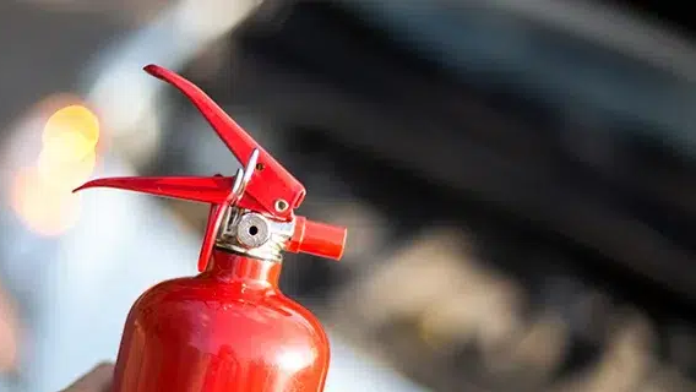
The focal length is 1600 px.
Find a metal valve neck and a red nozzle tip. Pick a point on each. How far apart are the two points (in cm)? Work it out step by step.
Metal valve neck: pixel (253, 234), depth ~ 64.7 cm
Red nozzle tip: pixel (317, 239), depth ~ 66.2 cm
Offset across the image ~ 2.7 cm
Depth offset = 66.2 - 64.7 = 1.5 cm
Distance = sqrt(offset across the image**2 + depth offset**2) = sqrt(2.7**2 + 1.5**2) = 3.1 cm
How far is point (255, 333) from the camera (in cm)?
63.4
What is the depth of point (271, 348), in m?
0.634
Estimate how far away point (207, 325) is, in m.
0.633
